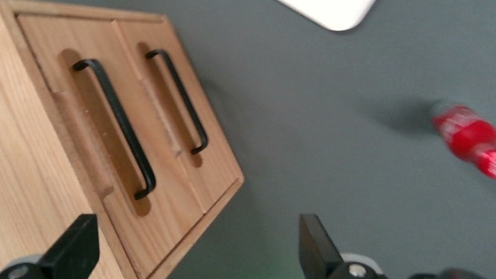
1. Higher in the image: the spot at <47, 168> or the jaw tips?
the spot at <47, 168>
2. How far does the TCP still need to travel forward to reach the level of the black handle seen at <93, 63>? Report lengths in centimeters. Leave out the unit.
22.7
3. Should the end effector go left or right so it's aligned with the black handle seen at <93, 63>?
left
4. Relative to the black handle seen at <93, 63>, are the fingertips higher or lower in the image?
lower
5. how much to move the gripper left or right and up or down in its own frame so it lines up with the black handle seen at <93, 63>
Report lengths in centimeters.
left 12.6, up 6.8
